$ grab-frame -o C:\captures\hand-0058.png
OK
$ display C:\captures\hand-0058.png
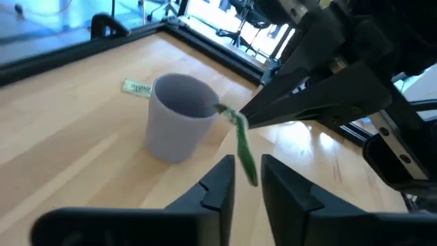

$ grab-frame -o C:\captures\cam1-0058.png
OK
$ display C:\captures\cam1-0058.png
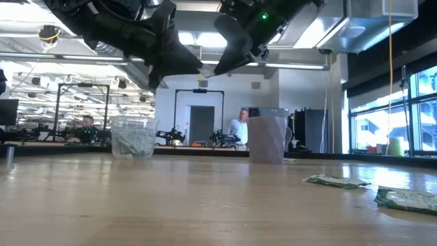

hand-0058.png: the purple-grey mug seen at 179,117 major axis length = 12.2 cm
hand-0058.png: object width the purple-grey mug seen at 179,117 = 8.3 cm
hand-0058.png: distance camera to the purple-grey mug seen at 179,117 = 24.8 cm
